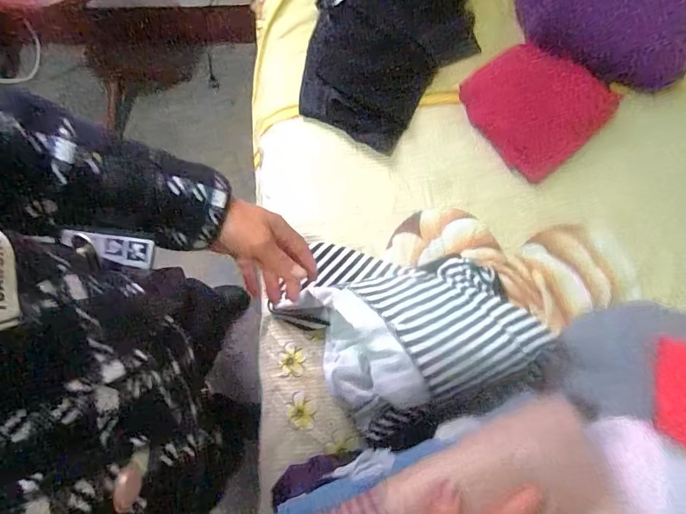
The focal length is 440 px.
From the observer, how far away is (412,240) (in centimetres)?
63.3

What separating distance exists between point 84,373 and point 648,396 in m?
0.46

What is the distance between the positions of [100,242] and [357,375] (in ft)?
1.08

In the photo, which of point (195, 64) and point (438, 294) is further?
point (195, 64)

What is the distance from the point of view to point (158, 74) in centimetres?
132.9

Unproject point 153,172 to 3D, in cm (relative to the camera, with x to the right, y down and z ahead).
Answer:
(-15.0, -6.6, 33.8)

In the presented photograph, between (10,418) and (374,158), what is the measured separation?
56.0 centimetres

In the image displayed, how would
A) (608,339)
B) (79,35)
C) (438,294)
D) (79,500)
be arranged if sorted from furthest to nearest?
(79,35)
(438,294)
(608,339)
(79,500)

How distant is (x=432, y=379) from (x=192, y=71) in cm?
124.7

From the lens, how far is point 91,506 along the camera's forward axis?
6.92 inches

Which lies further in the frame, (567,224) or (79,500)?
(567,224)

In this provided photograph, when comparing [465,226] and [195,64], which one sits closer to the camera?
[465,226]

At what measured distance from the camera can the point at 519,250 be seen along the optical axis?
0.64m

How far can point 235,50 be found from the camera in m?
1.33

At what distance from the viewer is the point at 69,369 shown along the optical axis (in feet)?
0.61

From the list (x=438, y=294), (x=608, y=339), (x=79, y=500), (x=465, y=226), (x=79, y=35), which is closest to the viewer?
(x=79, y=500)

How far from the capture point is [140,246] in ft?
1.10

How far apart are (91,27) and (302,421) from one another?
126.6 cm

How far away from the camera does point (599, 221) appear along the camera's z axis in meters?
0.66

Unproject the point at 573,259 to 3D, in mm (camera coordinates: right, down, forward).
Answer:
(329, 4, 636)

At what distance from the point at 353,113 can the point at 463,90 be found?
0.584 ft

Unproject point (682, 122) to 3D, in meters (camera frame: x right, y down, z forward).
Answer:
(0.543, -0.215, 0.718)

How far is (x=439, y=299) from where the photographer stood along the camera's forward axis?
0.55 metres
